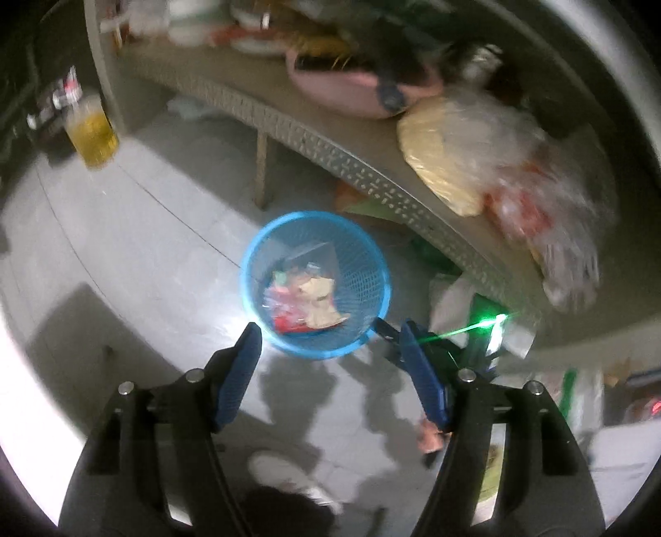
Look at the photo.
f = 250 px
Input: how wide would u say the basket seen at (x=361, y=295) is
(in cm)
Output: 24.7 cm
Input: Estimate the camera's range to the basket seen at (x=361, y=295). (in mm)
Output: 499 mm
